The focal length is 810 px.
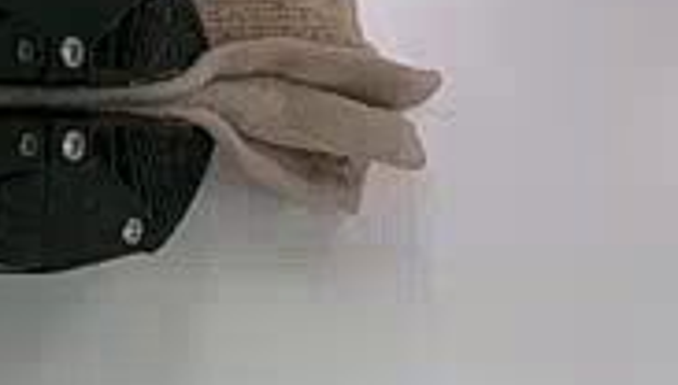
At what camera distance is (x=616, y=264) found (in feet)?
0.943

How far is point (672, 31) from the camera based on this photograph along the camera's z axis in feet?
1.197

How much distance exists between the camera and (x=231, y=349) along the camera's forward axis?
203mm

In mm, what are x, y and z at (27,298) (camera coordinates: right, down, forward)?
(-62, 21, 182)

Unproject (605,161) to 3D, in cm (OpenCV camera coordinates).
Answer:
(10.4, -1.2, 30.3)

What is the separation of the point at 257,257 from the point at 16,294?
55 mm

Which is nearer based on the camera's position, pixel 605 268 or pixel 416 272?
pixel 416 272

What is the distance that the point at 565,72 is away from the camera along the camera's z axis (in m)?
0.307

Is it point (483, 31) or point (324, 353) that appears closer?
point (324, 353)

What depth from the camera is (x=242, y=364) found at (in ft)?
0.666

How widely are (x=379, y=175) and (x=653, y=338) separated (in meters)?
0.125

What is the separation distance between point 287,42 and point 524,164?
0.103 metres

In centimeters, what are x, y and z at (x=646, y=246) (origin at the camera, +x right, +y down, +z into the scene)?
(11.9, 2.2, 30.1)

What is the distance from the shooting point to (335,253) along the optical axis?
226 mm

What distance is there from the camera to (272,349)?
208mm

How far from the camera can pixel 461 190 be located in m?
0.258

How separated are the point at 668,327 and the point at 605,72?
0.106m

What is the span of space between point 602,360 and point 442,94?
0.344 feet

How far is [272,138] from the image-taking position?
8.47 inches

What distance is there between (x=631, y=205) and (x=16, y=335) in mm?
218

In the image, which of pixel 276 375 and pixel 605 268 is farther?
pixel 605 268
